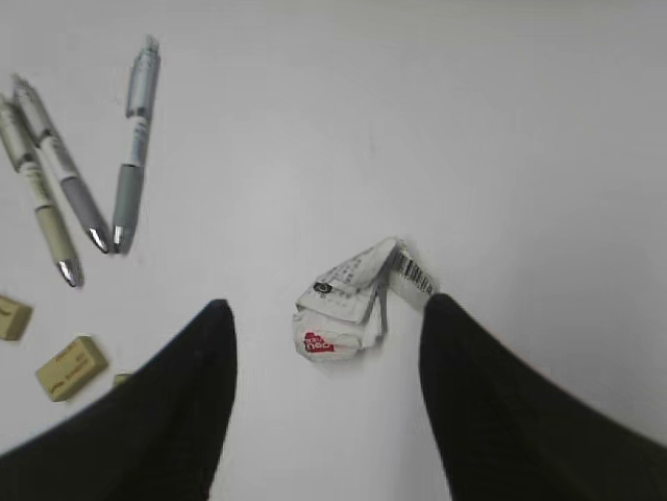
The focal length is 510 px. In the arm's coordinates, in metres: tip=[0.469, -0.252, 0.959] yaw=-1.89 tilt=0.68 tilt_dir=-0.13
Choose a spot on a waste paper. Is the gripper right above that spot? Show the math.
Waste paper: pixel (354, 296)
Where the gripper would land: (369, 348)
Offset right in the image ~ -0.007 m
Offset up in the image ~ 0.026 m
Image right, in the arm's axes = (cos(yaw), sin(yaw)) = (cos(-1.89), sin(-1.89)) = (-0.314, -0.949)
Image up, in the arm's axes = (-sin(yaw), cos(yaw)) = (0.949, -0.314)
Move = offset right * image right + offset up * image up = -0.007 * (-0.314, -0.949) + 0.026 * (0.949, -0.314) = (0.027, -0.002) m
Target = tip + move = (0.469, -0.252) + (0.027, -0.002) = (0.496, -0.254) m
Length of the move = sqrt(0.027**2 + (-0.002)**2) = 0.027 m
Lined up (within 0.02 m)? 0.027 >= 0.02, so no
